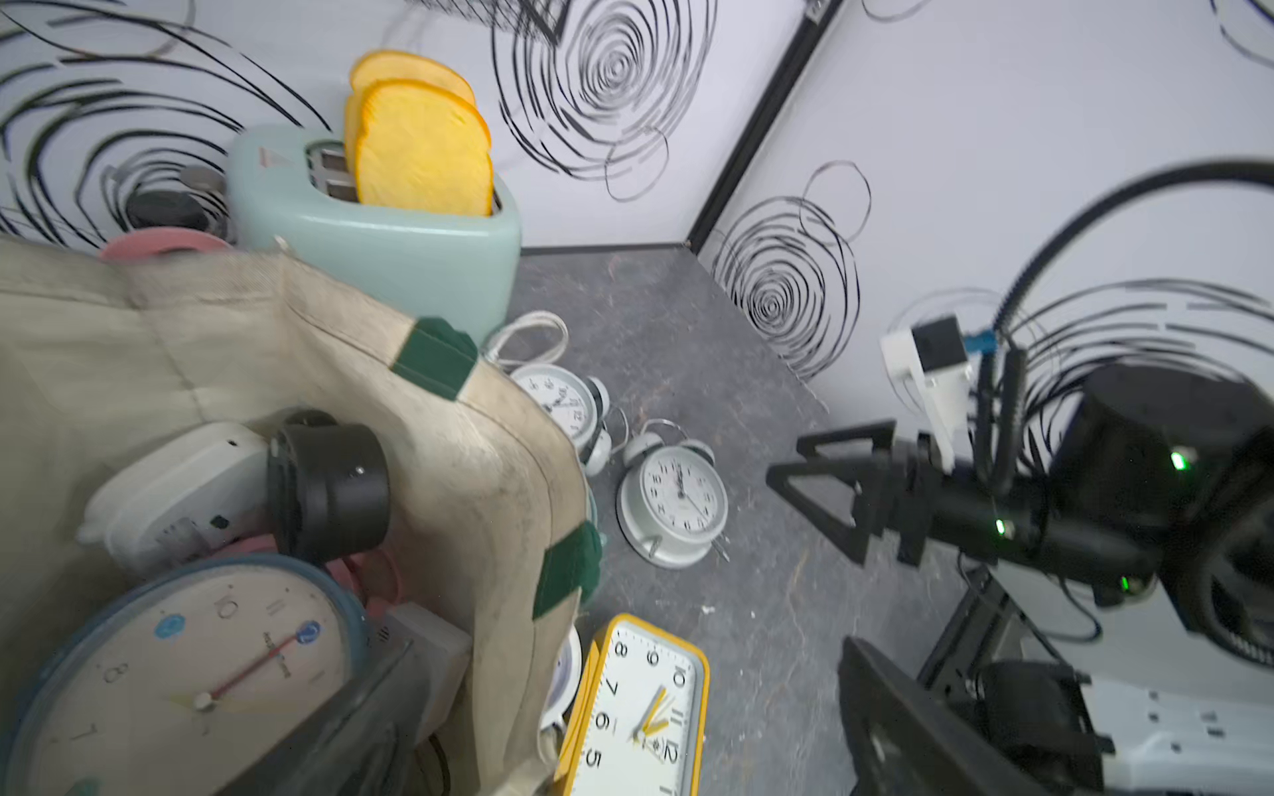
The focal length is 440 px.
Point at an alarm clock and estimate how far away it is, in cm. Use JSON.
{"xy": [674, 504], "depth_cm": 46.3}
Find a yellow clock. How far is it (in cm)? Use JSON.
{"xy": [634, 731], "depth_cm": 33.9}
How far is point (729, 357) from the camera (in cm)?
73.0
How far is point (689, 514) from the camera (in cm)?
46.2
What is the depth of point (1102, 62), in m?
0.486
